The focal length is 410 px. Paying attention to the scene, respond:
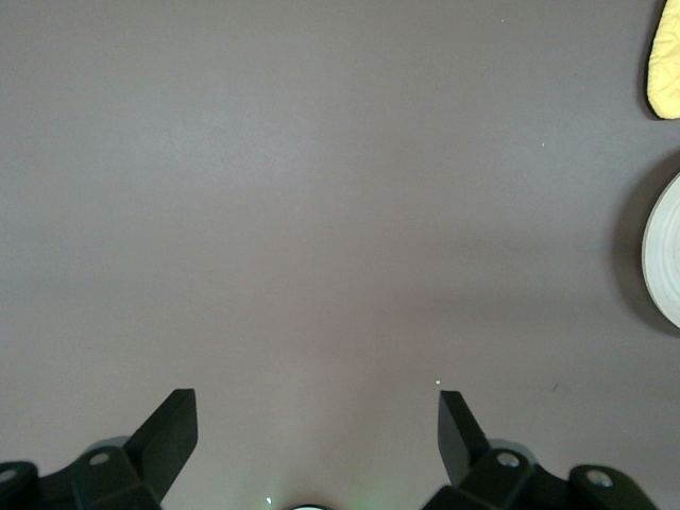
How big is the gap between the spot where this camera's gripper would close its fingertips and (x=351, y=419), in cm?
55.4

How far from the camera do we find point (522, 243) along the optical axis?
61.8 centimetres

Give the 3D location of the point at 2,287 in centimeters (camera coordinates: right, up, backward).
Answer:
(-55.5, -4.5, -66.5)

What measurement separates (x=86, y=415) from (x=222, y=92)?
58.4cm

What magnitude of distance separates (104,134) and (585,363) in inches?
32.44

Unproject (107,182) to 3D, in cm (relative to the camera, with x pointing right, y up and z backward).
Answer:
(-36.2, 11.9, -62.8)

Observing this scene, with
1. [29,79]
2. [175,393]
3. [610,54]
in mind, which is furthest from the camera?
[29,79]

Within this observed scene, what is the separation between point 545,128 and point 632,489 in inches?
23.34

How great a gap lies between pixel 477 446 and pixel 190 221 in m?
0.596

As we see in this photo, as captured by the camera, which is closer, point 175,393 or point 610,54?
point 175,393

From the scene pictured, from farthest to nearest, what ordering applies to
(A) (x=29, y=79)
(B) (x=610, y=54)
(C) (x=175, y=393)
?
(A) (x=29, y=79)
(B) (x=610, y=54)
(C) (x=175, y=393)

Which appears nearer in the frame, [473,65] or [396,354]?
[473,65]

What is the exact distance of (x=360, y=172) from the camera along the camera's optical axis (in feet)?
1.995

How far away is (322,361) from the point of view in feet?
2.177

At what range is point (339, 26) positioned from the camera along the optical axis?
0.575 m

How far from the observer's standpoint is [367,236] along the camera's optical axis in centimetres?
62.4

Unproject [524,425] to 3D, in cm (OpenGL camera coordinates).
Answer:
(29.6, -27.1, -66.8)

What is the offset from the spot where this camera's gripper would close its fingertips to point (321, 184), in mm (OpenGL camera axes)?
(-22, 174, -449)

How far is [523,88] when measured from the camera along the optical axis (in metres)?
0.579

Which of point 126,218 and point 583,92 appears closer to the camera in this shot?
point 583,92

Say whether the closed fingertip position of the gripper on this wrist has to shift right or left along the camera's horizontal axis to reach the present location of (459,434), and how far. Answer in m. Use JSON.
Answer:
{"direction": "right", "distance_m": 0.045}

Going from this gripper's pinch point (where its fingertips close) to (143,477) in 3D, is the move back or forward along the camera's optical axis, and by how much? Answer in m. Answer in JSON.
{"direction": "back", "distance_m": 0.049}

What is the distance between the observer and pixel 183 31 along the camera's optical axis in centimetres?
58.6

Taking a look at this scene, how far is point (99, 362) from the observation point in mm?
682

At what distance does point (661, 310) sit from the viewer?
0.601 metres

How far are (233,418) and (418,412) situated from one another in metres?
0.308

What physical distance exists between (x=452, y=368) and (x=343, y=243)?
0.264 metres
